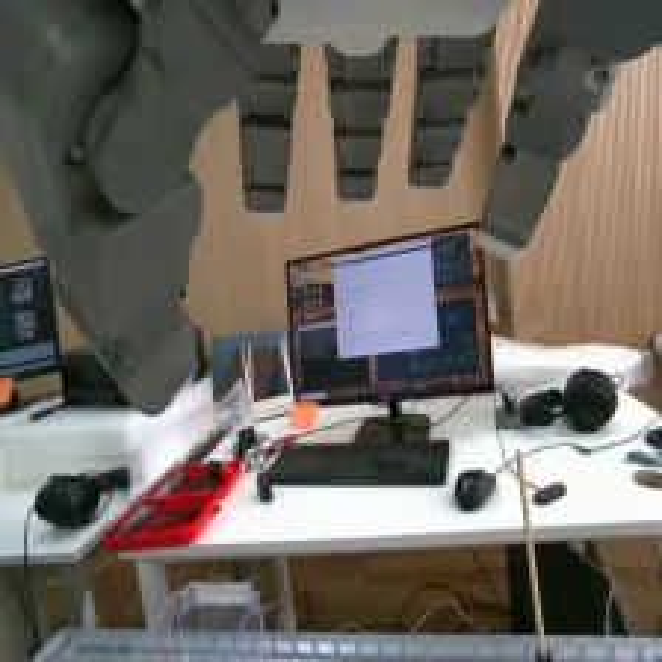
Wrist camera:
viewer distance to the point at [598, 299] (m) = 2.34
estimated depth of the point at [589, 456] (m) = 0.83
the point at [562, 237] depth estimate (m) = 2.36
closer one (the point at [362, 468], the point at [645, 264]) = point at [362, 468]
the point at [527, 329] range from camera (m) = 2.04
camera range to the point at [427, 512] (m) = 0.75
